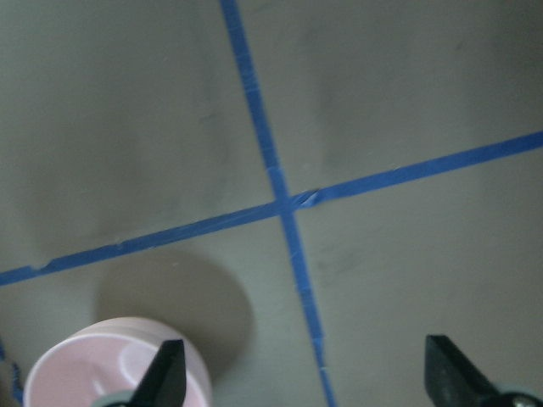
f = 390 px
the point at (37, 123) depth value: 25.6 cm.
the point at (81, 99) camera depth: 25.0 cm.
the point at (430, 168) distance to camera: 24.6 cm.
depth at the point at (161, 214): 26.6 cm.
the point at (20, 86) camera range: 25.1 cm.
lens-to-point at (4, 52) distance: 24.6 cm.
